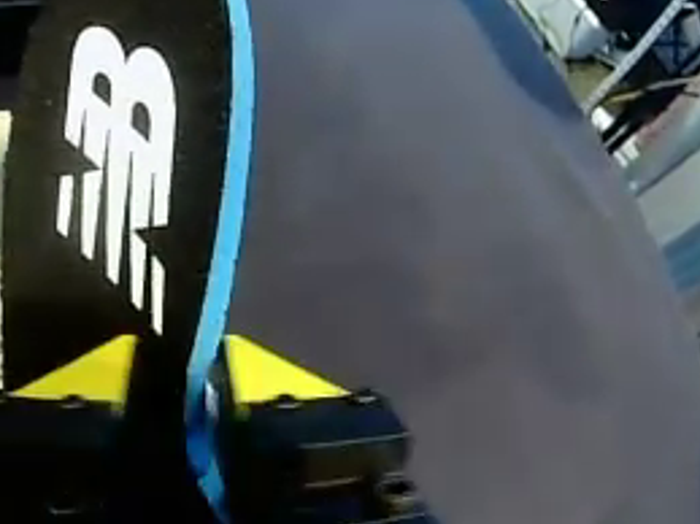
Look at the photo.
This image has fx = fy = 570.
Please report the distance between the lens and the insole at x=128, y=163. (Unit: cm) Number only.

10.4

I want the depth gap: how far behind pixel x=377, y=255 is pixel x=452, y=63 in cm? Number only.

9.6

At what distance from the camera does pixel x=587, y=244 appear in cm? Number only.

38.2

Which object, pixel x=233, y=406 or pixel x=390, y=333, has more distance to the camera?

pixel x=390, y=333

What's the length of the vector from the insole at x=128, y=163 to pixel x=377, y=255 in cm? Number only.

20.0

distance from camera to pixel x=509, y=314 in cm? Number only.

32.3

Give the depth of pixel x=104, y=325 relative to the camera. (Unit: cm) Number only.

11.2

